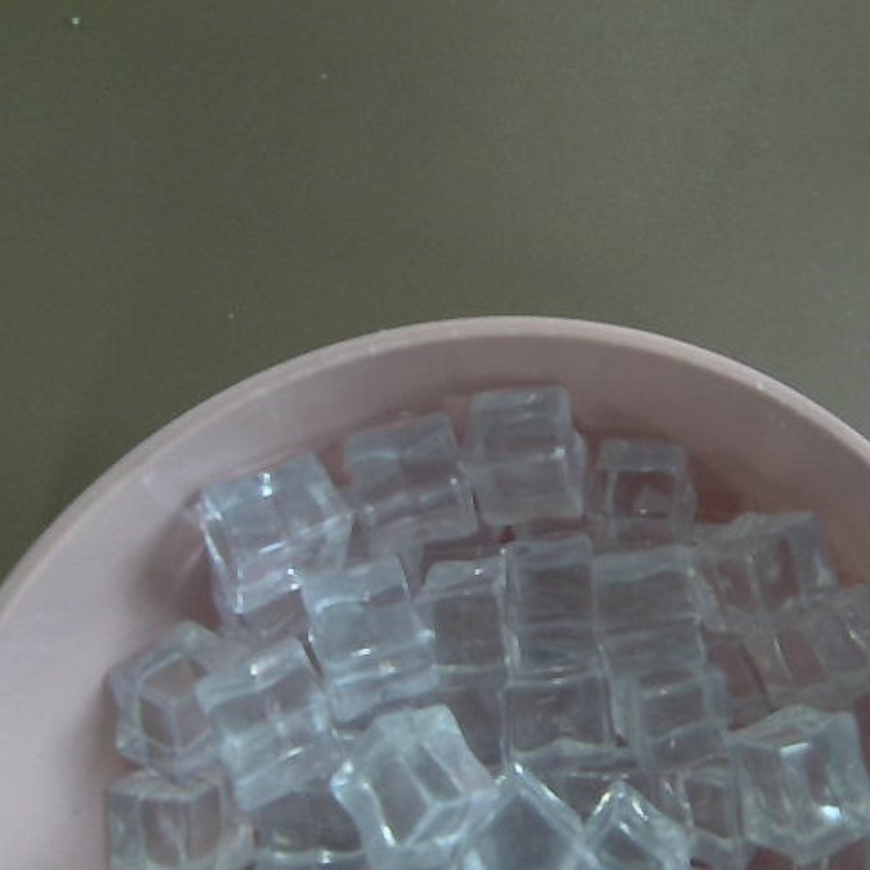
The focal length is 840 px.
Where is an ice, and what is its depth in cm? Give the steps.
Location: (276, 524)
Opposite edges: (210, 554), (348, 509)
Apparent size = √((348 - 210)² + (554 - 509)²) = 145 px
Real size ≈ 2.7 cm
Distance from the camera = focal length · real size / apparent size = 840 · 2.7 / 145 = 15.6 cm
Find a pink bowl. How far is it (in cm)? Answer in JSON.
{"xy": [115, 571], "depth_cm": 15.3}
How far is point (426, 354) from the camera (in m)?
0.149
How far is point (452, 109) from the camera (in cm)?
25.2
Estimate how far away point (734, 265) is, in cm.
25.8
